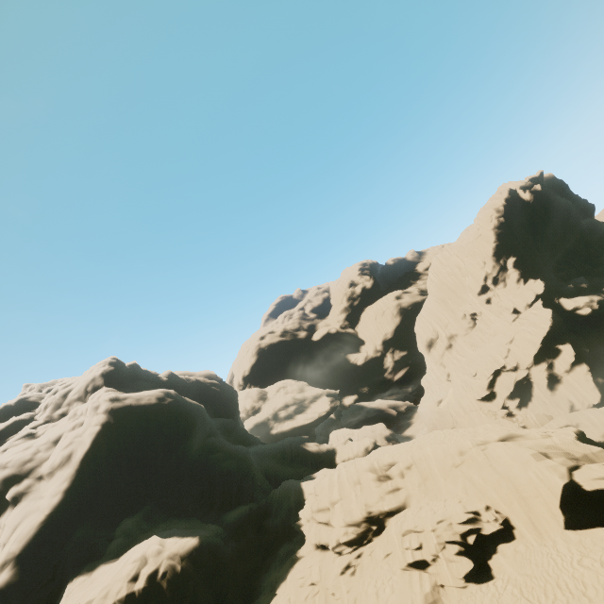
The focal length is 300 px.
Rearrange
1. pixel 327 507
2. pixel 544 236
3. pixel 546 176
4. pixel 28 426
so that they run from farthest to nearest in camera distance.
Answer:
pixel 546 176, pixel 544 236, pixel 28 426, pixel 327 507

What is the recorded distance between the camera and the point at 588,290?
171ft

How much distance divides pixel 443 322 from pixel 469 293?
10.8 m

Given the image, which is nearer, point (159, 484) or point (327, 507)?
point (327, 507)

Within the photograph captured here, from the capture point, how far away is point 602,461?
17750 mm

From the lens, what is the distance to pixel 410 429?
247ft

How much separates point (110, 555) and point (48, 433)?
2136 centimetres

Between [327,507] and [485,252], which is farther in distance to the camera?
[485,252]

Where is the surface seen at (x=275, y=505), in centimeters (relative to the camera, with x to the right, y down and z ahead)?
(-278, 2102, 3122)

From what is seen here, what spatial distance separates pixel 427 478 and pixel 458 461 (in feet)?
9.16

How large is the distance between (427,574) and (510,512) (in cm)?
563

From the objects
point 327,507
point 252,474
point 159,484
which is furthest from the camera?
point 252,474

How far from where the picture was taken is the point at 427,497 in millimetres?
20891

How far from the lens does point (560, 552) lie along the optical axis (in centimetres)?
1339

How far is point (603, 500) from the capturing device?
15.4m

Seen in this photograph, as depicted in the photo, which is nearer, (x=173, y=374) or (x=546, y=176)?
(x=173, y=374)

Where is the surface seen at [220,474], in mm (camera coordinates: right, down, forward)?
(-9275, 19569, 34312)

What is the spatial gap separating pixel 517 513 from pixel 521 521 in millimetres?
424

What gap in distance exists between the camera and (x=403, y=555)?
17.2m

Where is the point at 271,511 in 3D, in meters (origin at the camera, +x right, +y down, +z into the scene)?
(-3.12, 21.30, 30.77)

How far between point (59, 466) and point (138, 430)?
7192 millimetres

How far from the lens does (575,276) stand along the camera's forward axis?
184 ft

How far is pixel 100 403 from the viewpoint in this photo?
122 feet
